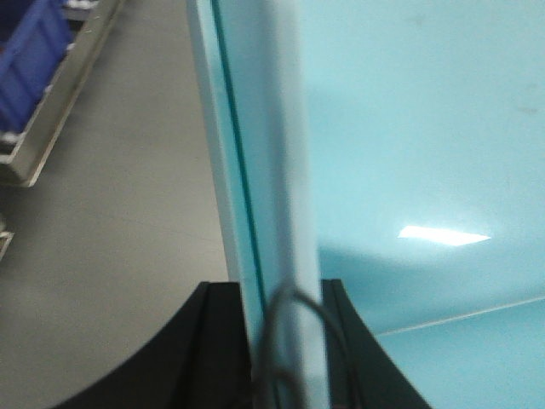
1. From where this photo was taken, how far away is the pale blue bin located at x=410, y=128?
17.8 centimetres or so.
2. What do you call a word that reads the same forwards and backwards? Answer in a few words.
A palindrome
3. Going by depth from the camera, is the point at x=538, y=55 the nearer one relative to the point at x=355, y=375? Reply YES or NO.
NO.
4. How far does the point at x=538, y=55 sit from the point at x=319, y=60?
Approximately 10.8 centimetres.
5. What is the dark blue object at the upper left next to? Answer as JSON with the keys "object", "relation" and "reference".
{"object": "dark blue object", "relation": "next to", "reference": "metal rail"}
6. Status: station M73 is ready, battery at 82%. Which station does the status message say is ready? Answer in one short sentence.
The station that is ready is M73.
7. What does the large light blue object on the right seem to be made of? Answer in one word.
Plastic
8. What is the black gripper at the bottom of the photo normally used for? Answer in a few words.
Grasping and holding objects
